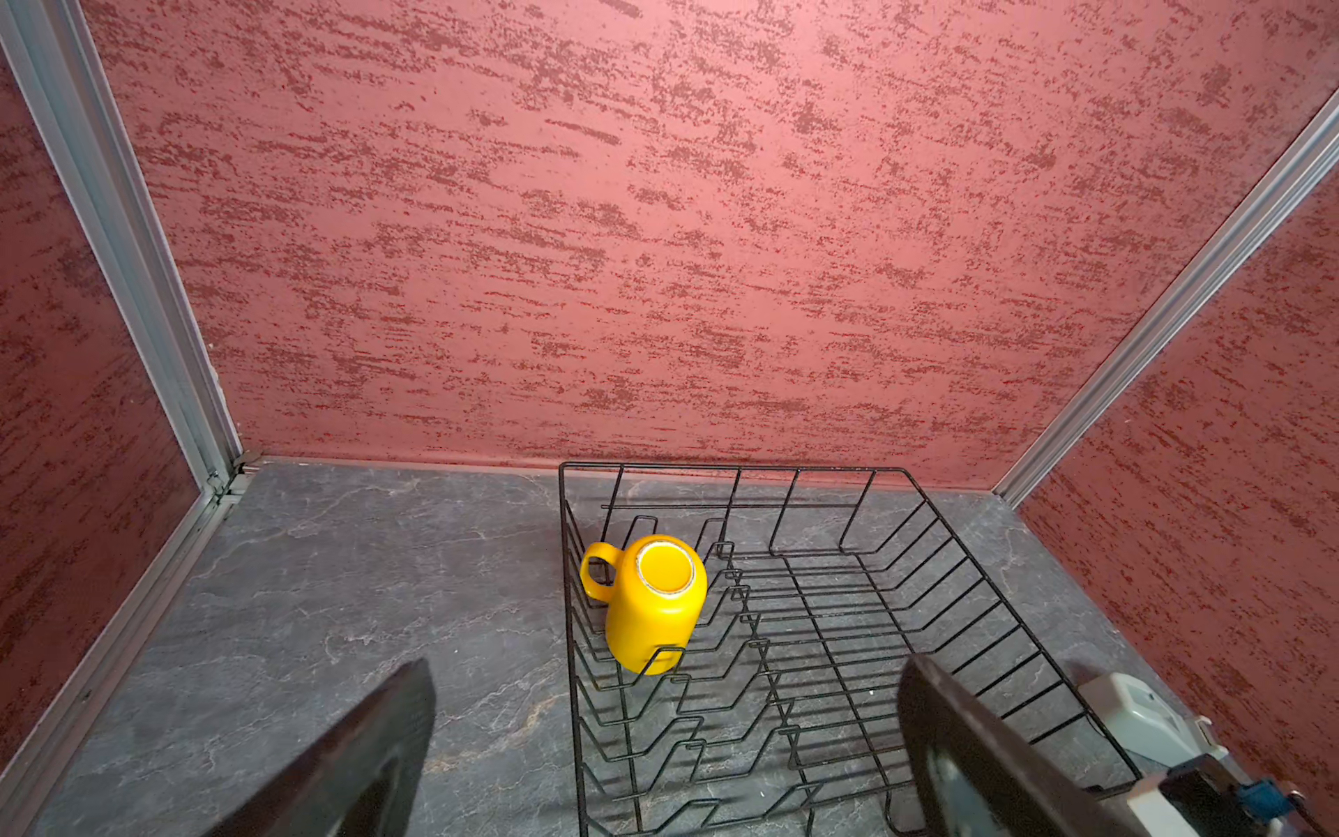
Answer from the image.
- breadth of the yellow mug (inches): 3.6
